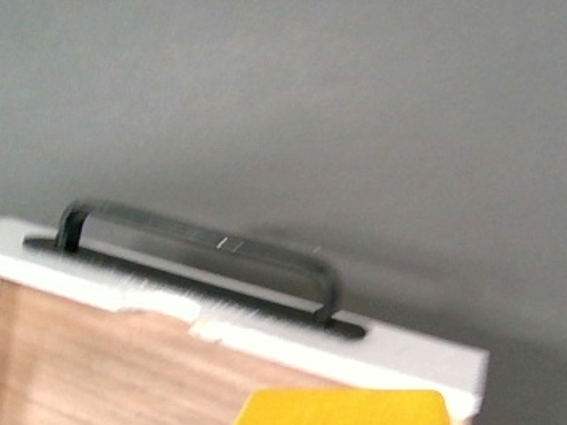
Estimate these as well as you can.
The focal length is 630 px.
nearest pick (the point at column 450, row 182, the point at column 345, row 420):
point at column 345, row 420
dist the point at column 450, row 182 to the point at column 530, row 393 (centimeters):
16.4
the point at column 161, row 303 z distance from camera (centimeters):
33.0
the point at column 20, row 400 distance to camera (centimeters):
43.4
